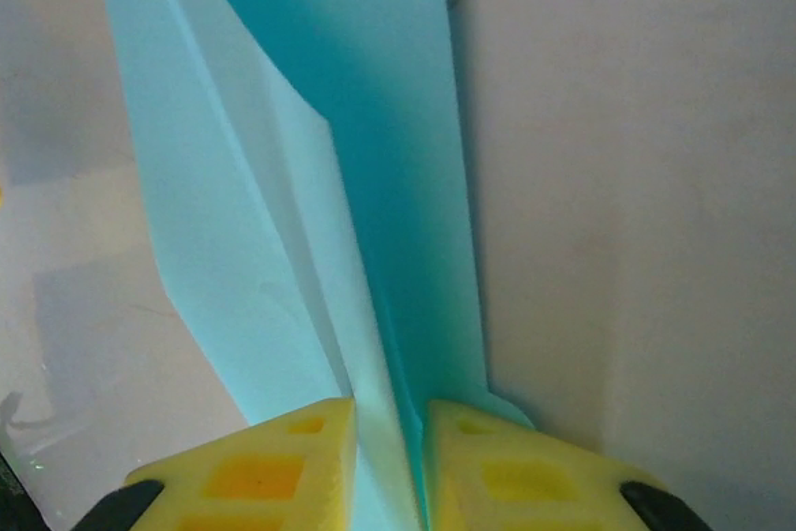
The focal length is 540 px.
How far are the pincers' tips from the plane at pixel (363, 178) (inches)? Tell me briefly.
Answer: 1.7 in from the fingertips.
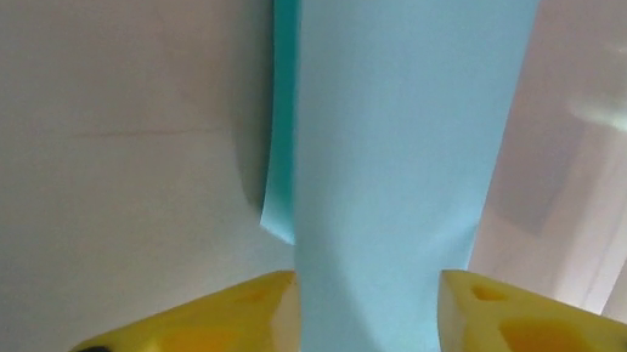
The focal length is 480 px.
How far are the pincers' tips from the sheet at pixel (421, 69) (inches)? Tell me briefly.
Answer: 2.3 in from the fingertips.
